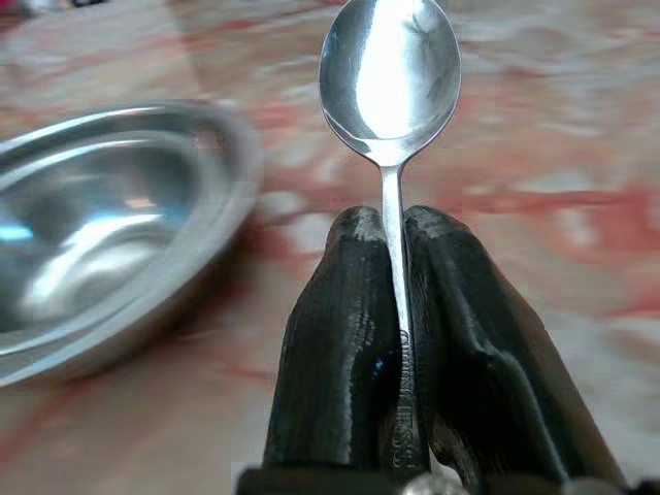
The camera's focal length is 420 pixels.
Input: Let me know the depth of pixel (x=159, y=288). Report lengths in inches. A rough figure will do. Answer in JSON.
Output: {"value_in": 4}
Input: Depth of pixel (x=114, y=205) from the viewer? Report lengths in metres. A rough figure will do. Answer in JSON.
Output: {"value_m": 0.18}
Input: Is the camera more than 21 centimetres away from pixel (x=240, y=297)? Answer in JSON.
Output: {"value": false}
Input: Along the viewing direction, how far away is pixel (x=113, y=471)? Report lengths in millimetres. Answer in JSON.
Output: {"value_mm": 118}
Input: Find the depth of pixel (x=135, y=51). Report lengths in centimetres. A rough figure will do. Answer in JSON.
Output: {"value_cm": 45}
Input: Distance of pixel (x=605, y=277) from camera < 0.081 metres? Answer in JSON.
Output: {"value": false}
